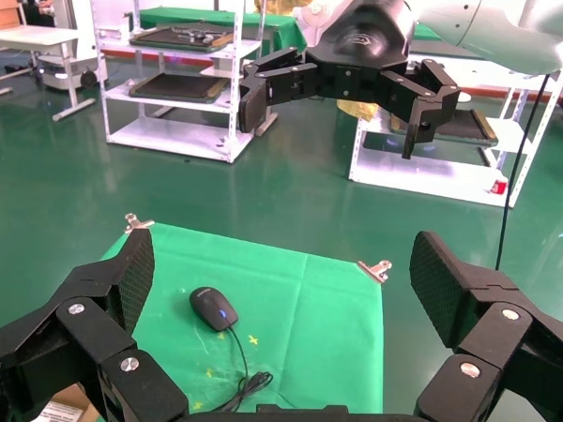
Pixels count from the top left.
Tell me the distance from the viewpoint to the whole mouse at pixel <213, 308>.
Close to 2.3 feet.
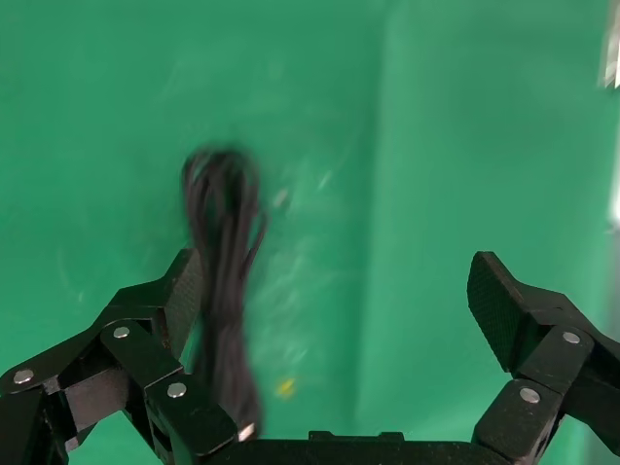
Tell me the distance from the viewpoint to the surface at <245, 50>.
Close to 0.7 feet.
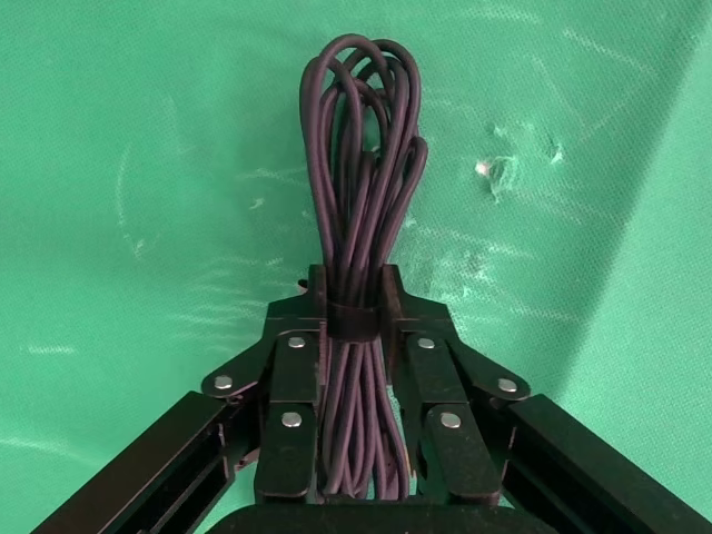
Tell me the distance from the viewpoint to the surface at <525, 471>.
Close to 0.3 feet.
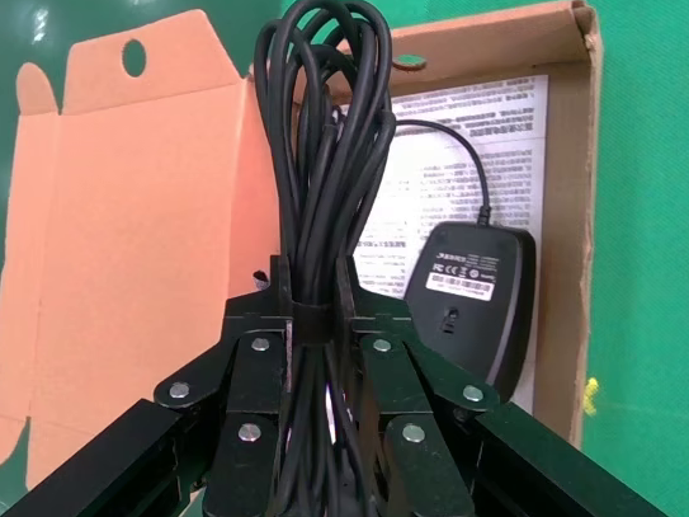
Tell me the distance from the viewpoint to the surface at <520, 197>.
Close to 0.9 feet.
